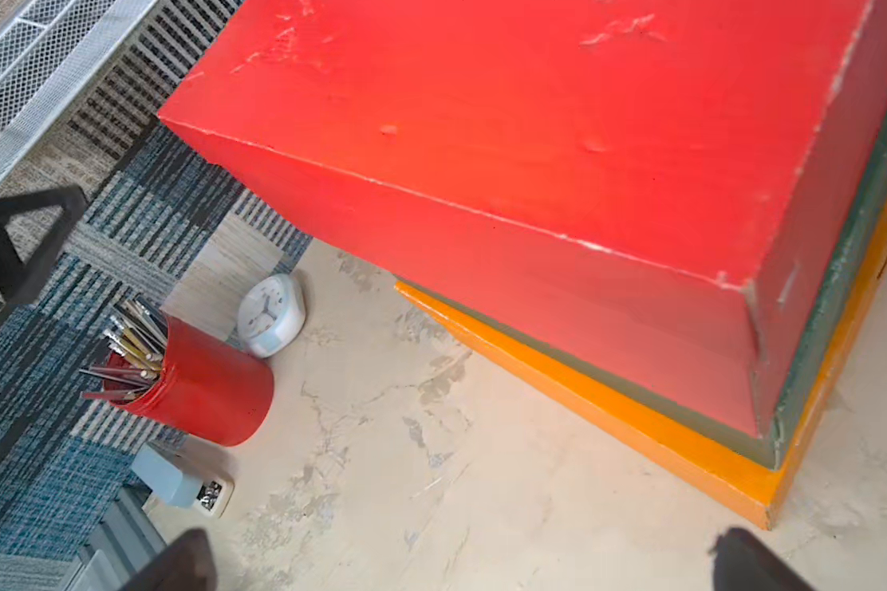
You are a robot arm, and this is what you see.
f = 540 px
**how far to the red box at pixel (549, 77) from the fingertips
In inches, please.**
Something like 5.4 inches.

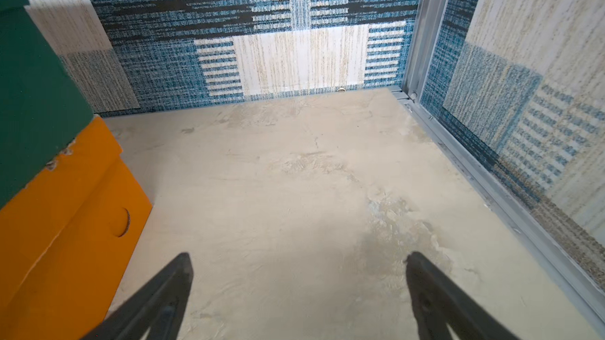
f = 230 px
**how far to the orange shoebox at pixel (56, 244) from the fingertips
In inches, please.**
Something like 7.0 inches.

